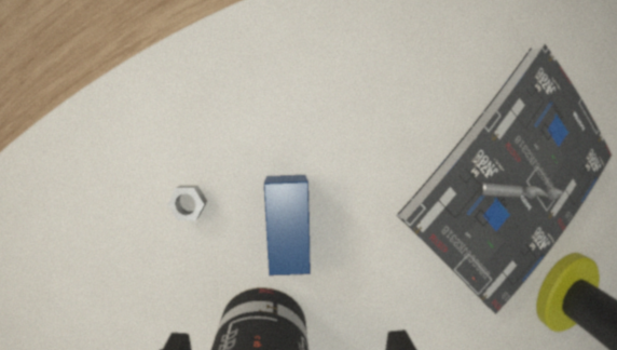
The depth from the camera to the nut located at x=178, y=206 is 257 mm.
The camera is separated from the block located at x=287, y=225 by 234 mm.
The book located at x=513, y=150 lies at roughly 253 mm from the camera.
